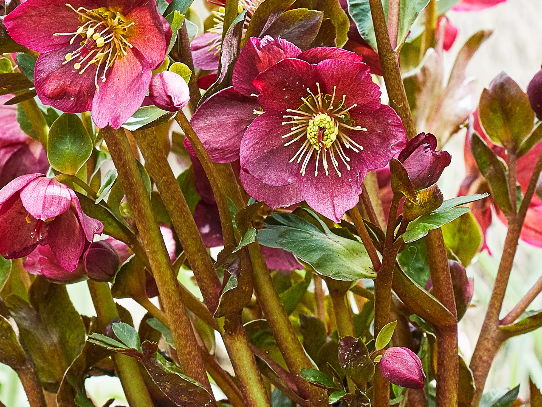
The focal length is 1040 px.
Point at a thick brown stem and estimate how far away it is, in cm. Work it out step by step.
Pixel: (157, 255)
Edges: (111, 128), (203, 385)
Size in pixels = √((203 - 111)² + (385 - 128)²) = 273 px
Real size ≈ 10.9 cm
Depth = focal length · real size / size in pixels = 1040 · 10.9 / 273 = 41.5 cm
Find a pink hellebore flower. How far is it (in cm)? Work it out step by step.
Pixel: (300, 125)
Edges: (208, 99), (394, 154)
Size in pixels = √((394 - 208)² + (154 - 99)²) = 194 px
Real size ≈ 7.2 cm
Depth = focal length · real size / size in pixels = 1040 · 7.2 / 194 = 38.6 cm
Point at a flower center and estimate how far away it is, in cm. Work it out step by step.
Pixel: (322, 132)
Edges: (311, 89), (337, 175)
Size in pixels = √((337 - 311)² + (175 - 89)²) = 90 px
Real size ≈ 3.3 cm
Depth = focal length · real size / size in pixels = 1040 · 3.3 / 90 = 38.1 cm
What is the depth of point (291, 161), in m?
0.392
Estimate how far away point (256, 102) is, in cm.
38.9
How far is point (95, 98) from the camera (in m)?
0.379
